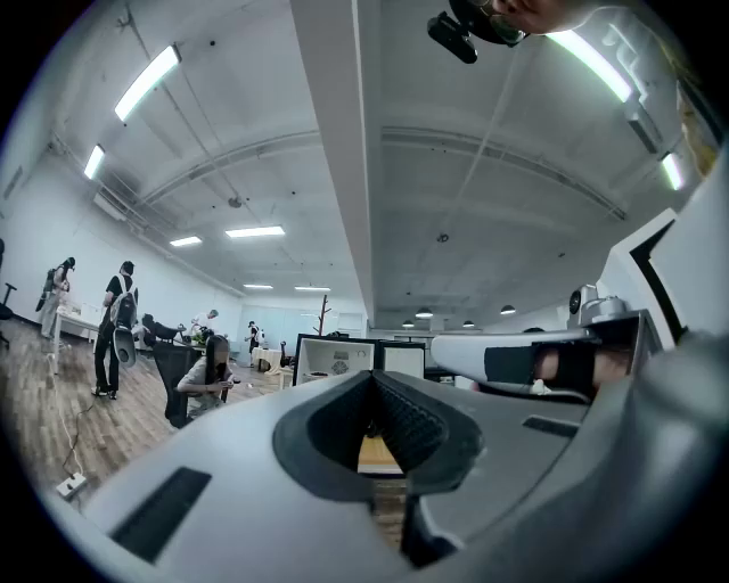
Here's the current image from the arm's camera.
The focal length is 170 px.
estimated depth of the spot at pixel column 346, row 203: 3.7 ft
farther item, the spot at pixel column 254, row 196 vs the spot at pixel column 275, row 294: The spot at pixel column 275, row 294
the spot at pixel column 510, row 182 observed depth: 6.3 ft
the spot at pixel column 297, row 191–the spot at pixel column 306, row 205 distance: 1.2 ft
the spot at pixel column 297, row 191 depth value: 8.6 ft
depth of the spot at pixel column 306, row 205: 9.7 ft
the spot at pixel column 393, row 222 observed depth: 10.3 ft
